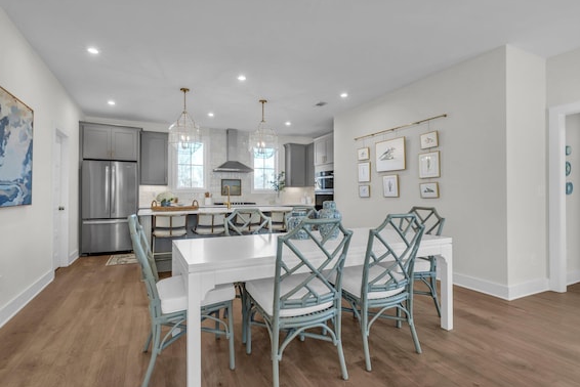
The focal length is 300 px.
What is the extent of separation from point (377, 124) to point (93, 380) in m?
4.70

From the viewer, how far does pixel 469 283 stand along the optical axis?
3.67 m

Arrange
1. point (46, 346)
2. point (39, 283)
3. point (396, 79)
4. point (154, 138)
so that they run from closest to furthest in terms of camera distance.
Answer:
point (46, 346), point (39, 283), point (396, 79), point (154, 138)

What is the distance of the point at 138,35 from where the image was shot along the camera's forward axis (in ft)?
9.46

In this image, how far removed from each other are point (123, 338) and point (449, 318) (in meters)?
2.66

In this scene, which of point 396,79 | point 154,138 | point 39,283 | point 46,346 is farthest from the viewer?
point 154,138

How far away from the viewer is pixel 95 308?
9.73 ft

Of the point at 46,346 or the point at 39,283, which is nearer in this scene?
the point at 46,346

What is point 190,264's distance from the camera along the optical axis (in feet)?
5.25

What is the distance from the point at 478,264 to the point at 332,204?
88.1 inches

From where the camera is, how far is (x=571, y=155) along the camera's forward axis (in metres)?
3.95

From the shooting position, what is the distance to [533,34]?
3.06 m

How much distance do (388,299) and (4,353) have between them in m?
2.77

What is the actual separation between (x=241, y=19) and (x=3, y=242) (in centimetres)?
291

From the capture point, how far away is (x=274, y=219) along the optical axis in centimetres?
486

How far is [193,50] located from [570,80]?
13.7ft

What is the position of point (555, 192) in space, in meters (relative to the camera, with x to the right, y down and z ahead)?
(3.01, -0.01, 3.55)

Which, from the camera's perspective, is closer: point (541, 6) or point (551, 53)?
point (541, 6)

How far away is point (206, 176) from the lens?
7.08 meters

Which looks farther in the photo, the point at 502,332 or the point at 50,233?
the point at 50,233

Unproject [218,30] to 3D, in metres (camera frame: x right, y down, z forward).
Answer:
(-0.68, -1.56, 2.84)

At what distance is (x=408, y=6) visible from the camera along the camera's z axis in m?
2.55

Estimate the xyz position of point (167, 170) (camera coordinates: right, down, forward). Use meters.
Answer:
(-2.65, -0.50, 6.43)
